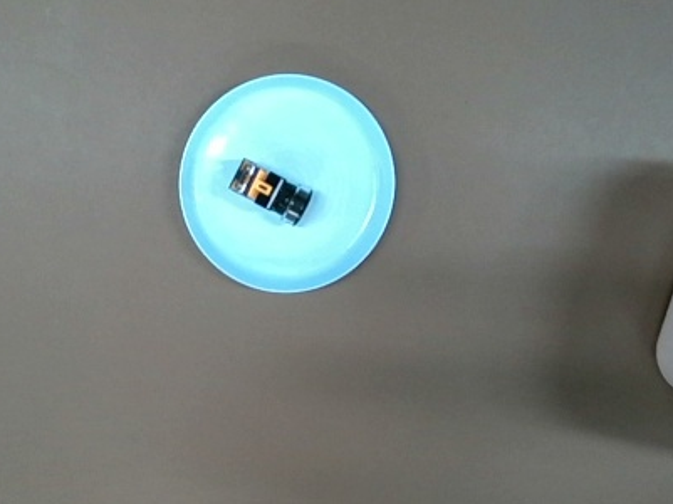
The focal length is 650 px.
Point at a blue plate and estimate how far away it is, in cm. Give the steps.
Position in the image: (301, 126)
Edge pixels: (287, 74), (287, 291)
Size in the image = 291 - 74 = 217 px
True size ≈ 18.6 cm
Depth = focal length * true size / size in the image = 650 * 18.6 / 217 = 55.7 cm
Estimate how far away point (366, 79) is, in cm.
56.3
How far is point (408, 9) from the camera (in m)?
0.552
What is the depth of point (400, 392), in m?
0.612
